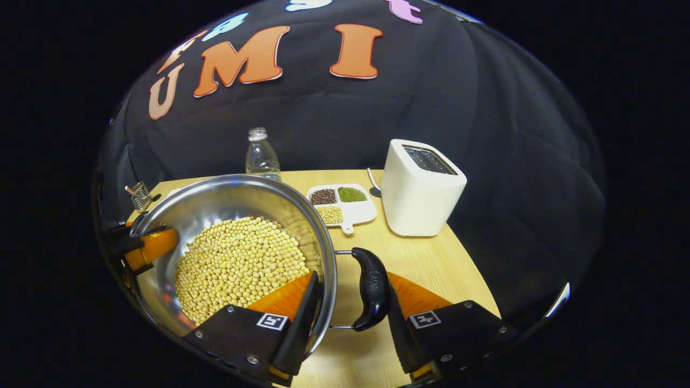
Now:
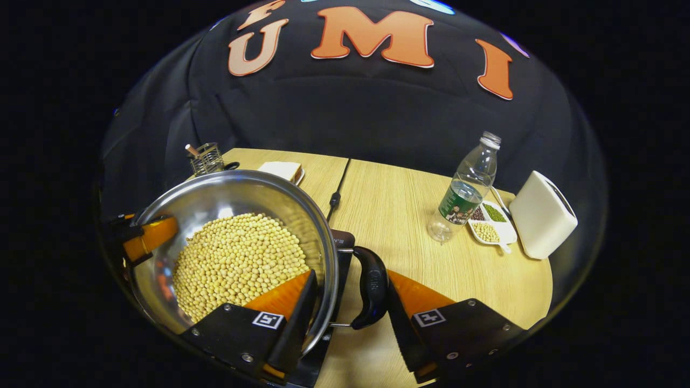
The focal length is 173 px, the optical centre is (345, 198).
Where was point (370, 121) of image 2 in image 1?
[242, 139]
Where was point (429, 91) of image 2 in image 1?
[283, 98]
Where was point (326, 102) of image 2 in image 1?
[210, 131]
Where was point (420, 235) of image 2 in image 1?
hidden
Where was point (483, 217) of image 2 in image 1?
[333, 201]
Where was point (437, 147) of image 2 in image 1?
[304, 146]
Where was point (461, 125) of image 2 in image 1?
[322, 119]
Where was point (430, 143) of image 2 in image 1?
[296, 144]
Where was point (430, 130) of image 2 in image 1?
[293, 132]
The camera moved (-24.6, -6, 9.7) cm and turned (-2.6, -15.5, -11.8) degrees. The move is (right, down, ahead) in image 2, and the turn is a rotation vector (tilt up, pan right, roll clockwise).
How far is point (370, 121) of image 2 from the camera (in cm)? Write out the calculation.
Same point in image 1: (242, 139)
Lens distortion: too large to triangulate
Depth by eye ≈ 48.5 cm
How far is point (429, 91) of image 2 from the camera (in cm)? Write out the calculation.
Same point in image 1: (283, 98)
Lens distortion: too large to triangulate
Depth by eye ≈ 37.4 cm
